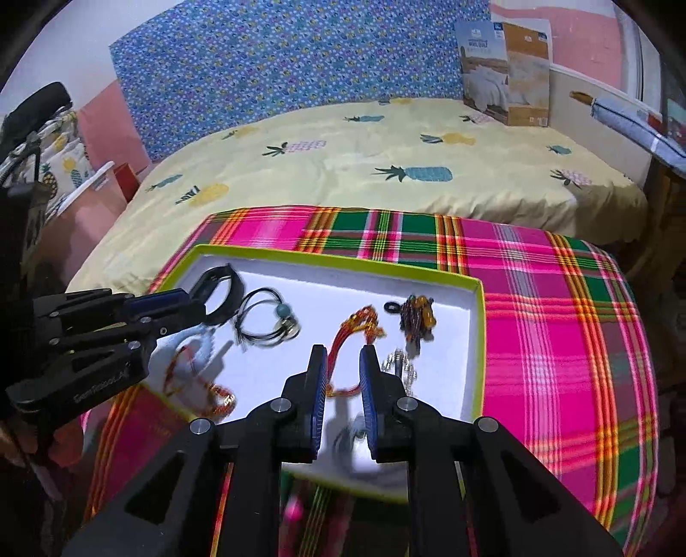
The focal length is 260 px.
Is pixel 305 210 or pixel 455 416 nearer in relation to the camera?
pixel 455 416

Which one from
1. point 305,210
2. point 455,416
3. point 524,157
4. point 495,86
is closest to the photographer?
point 455,416

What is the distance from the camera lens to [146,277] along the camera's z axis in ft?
1.370

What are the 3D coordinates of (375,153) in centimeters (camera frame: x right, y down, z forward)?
(9.1, -35.5, 63.0)

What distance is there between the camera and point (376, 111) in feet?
3.165

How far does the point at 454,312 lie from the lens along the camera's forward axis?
0.644 ft

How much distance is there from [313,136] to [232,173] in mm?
324

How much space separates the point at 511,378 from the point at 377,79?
1.366 metres

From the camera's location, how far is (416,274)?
0.193 metres

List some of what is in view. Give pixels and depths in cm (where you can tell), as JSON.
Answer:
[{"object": "black band", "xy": [216, 290]}, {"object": "teal bead", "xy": [284, 310], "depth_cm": 20.3}, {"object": "red braided bracelet", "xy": [350, 338]}, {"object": "plaid cloth", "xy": [557, 309], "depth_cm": 17.9}, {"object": "red-orange bracelet", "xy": [202, 382]}, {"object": "silver chain", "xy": [401, 363]}]

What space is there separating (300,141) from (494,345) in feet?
2.790

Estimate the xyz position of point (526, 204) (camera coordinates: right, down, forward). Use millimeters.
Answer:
(381, -171, 425)

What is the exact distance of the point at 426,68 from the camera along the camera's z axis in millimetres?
942

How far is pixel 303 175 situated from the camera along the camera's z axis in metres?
0.566

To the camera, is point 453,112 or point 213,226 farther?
point 453,112

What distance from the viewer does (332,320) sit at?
208mm

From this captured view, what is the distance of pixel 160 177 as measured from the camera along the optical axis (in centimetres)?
83.5

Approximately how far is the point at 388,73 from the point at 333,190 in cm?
101.0
